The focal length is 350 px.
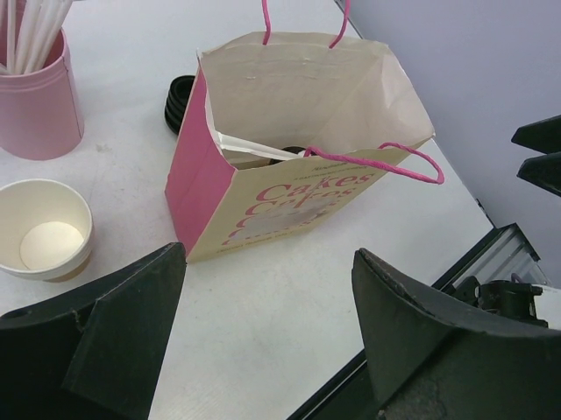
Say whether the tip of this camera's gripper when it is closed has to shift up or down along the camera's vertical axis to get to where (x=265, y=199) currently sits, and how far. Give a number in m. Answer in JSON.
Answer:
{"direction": "up", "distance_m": 0.030}

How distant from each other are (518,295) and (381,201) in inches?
10.16

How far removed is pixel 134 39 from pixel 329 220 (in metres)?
0.436

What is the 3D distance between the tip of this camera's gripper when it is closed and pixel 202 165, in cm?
17.6

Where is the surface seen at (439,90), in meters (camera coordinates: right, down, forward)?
(0.358, -0.274, 0.760)

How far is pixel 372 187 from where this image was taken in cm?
63.9

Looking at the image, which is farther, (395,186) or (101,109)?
(395,186)

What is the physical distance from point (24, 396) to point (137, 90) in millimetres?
545

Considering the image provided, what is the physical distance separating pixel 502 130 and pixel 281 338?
1.992 ft

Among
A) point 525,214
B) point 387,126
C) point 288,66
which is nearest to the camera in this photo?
point 288,66

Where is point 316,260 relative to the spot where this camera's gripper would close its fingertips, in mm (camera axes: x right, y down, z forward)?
(65, 56, 393)

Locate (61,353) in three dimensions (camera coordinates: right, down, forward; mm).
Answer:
(-43, 28, 67)

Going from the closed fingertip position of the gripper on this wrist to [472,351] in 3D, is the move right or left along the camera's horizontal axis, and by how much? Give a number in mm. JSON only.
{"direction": "right", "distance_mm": 36}

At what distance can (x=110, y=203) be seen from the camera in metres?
0.455

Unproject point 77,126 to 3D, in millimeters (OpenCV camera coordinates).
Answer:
(-259, -113, 439)

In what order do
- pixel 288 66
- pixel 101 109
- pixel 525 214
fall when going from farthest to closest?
pixel 525 214 → pixel 101 109 → pixel 288 66

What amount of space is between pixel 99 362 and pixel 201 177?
24.2 centimetres

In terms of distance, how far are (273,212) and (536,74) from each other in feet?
1.937

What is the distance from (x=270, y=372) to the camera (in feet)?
1.497

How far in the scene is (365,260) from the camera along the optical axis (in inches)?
4.95

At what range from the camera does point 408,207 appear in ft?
2.151

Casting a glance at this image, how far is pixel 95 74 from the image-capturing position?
511 millimetres

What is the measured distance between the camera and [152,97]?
53.3 cm

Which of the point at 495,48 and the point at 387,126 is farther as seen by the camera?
the point at 495,48

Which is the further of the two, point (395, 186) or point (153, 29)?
point (395, 186)

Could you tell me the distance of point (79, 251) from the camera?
1.018 feet

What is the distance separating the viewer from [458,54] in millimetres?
703
